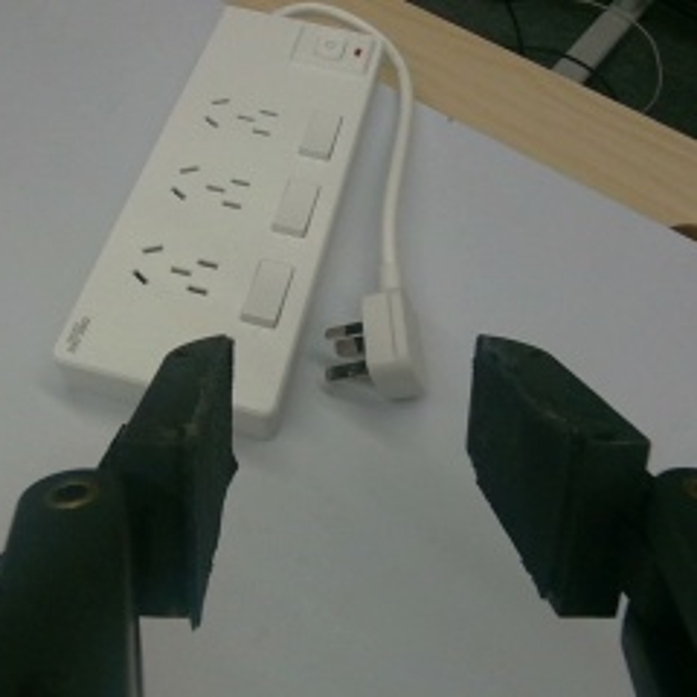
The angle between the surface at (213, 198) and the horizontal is 2 deg.
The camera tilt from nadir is 29 deg.
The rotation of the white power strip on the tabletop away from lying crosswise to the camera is 78 deg.
